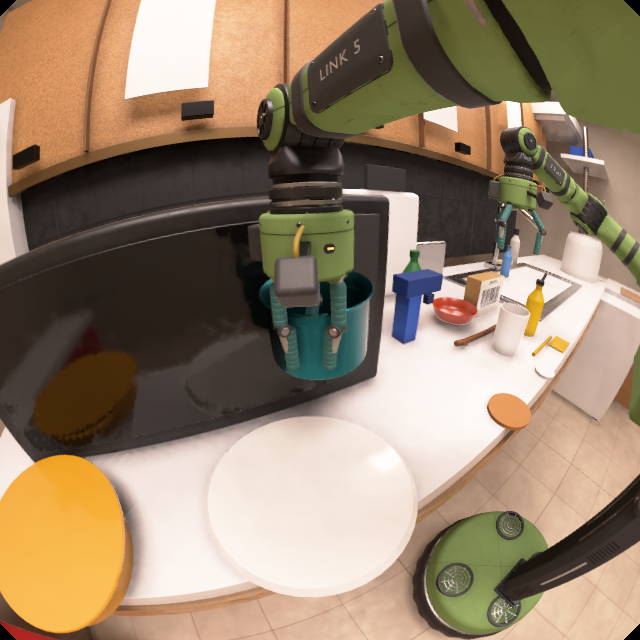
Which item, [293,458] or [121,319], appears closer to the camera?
[121,319]

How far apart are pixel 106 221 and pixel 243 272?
77.3 centimetres

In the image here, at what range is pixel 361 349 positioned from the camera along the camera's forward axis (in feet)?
1.005

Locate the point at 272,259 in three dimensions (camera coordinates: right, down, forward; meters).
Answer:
(-0.038, -0.049, 0.208)

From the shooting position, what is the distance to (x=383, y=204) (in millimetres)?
383

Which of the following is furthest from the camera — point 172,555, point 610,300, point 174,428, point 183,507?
point 610,300

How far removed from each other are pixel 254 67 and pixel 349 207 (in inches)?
31.65

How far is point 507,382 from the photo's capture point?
0.491m

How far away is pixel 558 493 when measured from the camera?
81.8 cm

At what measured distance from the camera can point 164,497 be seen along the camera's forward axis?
28.4 cm

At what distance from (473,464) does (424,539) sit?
0.883m

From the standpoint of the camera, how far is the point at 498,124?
118.9 cm

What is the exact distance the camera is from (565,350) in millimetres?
572

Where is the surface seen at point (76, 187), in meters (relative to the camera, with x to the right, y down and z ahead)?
(-0.832, -0.453, 0.554)

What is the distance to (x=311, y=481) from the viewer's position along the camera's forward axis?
31.7 centimetres

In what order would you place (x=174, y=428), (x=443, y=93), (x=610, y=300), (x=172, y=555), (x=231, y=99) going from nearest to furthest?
(x=443, y=93) < (x=172, y=555) < (x=174, y=428) < (x=231, y=99) < (x=610, y=300)

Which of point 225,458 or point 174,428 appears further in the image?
point 174,428

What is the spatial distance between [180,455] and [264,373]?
206mm

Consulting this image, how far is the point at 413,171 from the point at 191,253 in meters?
1.244

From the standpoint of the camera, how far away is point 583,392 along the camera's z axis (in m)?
1.264

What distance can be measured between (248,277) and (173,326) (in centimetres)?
11.8

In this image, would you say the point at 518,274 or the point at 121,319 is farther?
the point at 518,274

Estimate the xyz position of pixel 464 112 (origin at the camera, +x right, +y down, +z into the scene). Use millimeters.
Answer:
(833, -1196, 1042)
